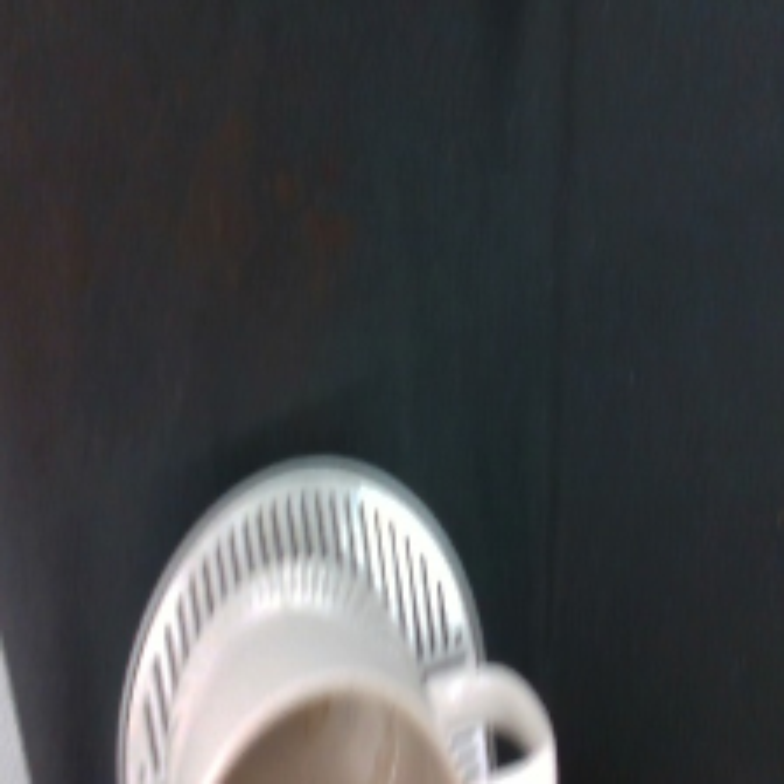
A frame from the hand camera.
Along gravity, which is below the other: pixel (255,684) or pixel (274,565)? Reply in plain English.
It's pixel (274,565).
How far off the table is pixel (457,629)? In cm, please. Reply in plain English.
Its height is 2.2 centimetres.
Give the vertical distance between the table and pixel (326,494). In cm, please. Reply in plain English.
It's 2.3 centimetres up.
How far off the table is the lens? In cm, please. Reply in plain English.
The camera is at 36.0 centimetres.
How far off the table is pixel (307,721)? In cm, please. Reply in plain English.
Its height is 3.1 centimetres.
